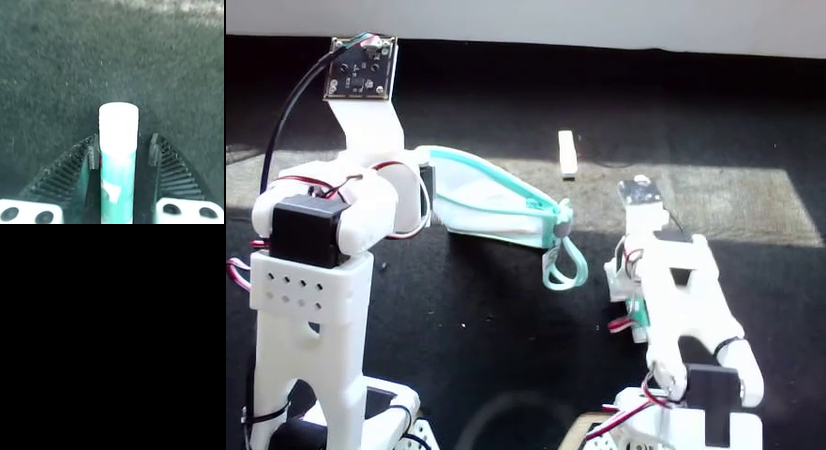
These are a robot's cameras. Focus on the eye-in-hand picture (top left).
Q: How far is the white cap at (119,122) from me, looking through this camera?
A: about 0.105 m
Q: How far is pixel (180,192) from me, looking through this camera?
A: about 0.087 m
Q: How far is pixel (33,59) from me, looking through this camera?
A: about 0.113 m
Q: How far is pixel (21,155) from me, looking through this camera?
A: about 0.133 m
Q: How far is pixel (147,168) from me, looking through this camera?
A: about 0.137 m
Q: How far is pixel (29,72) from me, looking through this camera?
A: about 0.115 m
